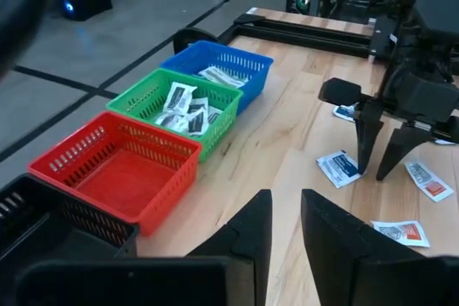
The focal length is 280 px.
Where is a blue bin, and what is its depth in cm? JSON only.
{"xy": [218, 69], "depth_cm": 49.2}
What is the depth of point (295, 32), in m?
0.632
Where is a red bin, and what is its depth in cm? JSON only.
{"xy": [116, 166], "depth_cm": 35.9}
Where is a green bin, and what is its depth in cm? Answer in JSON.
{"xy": [177, 107], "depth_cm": 40.2}
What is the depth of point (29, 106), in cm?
185.8
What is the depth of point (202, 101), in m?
0.412
